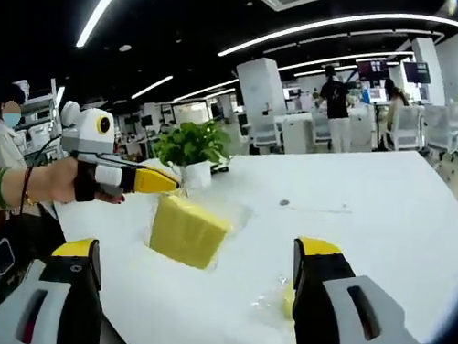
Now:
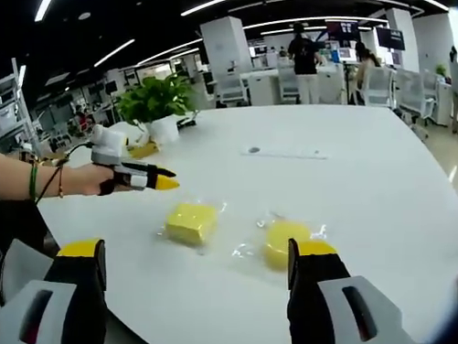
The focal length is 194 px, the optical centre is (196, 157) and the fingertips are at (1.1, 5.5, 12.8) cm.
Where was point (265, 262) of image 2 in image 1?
[282, 314]
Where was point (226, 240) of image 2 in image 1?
[247, 290]
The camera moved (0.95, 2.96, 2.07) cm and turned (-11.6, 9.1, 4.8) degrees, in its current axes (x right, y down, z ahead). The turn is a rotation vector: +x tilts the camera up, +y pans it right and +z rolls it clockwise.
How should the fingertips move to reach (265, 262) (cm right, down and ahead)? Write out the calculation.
In image 1: (282, 314)
Lens distortion: too large to triangulate
Depth ≈ 27.1 cm
Right of the camera ≈ 11.5 cm
Down from the camera ≈ 17.4 cm
From the fingertips = (right, down, depth) - fingertips = (11.5, 17.4, 27.1) - (1.1, 5.5, 12.8) = (10.4, 11.9, 14.3) cm
Between the fingers? no
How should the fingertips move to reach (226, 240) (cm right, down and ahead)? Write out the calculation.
In image 1: (247, 290)
Lens distortion: too large to triangulate
Depth ≈ 34.1 cm
Right of the camera ≈ 5.7 cm
Down from the camera ≈ 15.8 cm
From the fingertips = (right, down, depth) - fingertips = (5.7, 15.8, 34.1) - (1.1, 5.5, 12.8) = (4.6, 10.3, 21.3) cm
Between the fingers? no
